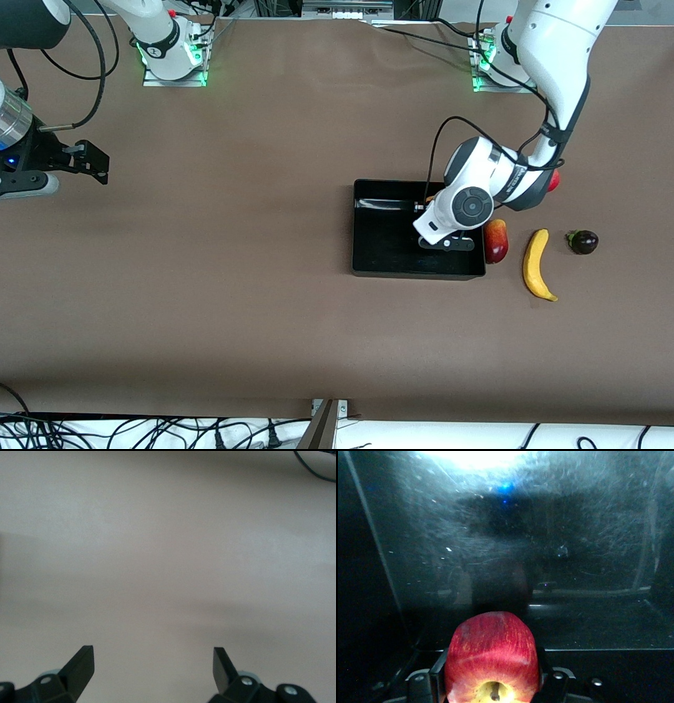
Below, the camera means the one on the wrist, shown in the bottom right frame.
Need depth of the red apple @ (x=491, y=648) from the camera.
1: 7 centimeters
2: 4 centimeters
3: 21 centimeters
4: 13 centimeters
4: 13 centimeters
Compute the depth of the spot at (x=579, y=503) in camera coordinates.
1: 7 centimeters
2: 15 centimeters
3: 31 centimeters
2: 15 centimeters
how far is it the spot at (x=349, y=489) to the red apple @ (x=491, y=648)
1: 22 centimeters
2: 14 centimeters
2: 14 centimeters
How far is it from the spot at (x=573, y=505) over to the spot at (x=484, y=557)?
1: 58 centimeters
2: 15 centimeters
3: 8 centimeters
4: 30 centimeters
3: 8 centimeters
